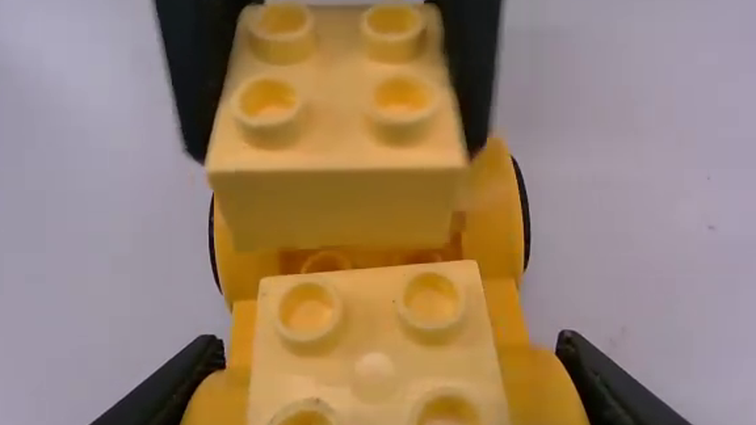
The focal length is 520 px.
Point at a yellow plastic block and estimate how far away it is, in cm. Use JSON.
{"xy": [377, 388], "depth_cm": 6.4}
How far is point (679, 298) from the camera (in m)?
0.111
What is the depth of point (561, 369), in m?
0.076
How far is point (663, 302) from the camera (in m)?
0.111
